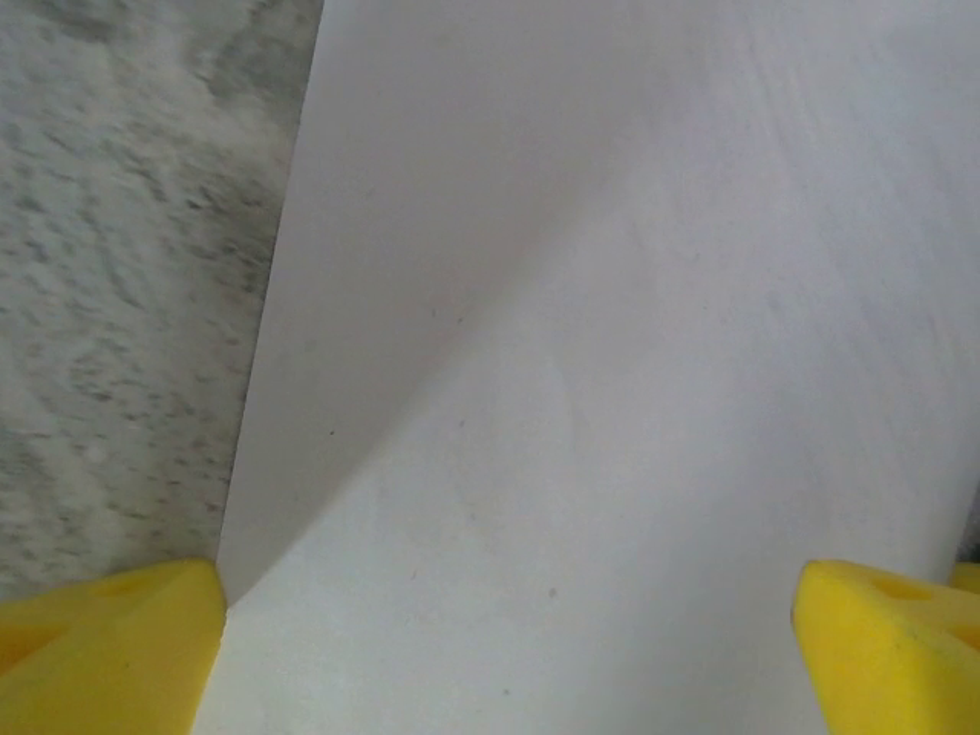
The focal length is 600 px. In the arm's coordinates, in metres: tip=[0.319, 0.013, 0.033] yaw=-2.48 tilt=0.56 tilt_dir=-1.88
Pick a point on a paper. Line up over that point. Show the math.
Paper: pixel (620, 345)
Spot straight below the gripper: (451, 540)
Error right in the picture ≈ 0.037 m
Error up in the picture ≈ 0.035 m
Picture right, in the arm's axes = (cos(yaw), sin(yaw)) = (cos(-2.48), sin(-2.48)) = (-0.789, -0.614)
Picture up, in the arm's axes = (-sin(yaw), cos(yaw)) = (0.614, -0.789)
Move = error right × picture right + error up × picture up = 0.037 × (-0.789, -0.614) + 0.035 × (0.614, -0.789) = (-0.008, -0.050) m
Target = tip + move = (0.319, 0.013) + (-0.008, -0.050) = (0.311, -0.037) m
Distance to move = √((-0.008)² + (-0.050)²) = 0.051 m
Already lined up (within 0.02 m)? 0.051 ≥ 0.02, so no
